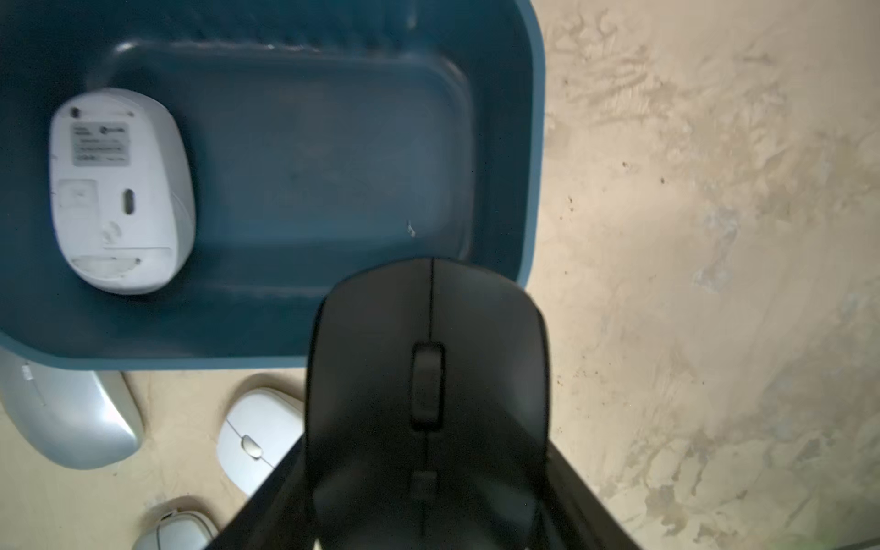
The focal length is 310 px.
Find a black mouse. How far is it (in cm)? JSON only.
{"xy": [447, 392], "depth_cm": 6.8}
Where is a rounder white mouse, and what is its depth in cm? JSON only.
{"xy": [123, 203], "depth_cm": 14.4}
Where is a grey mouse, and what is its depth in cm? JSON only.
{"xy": [71, 411], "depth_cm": 16.9}
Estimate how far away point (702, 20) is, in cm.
18.4
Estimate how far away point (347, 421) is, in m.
0.068
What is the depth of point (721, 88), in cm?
19.2
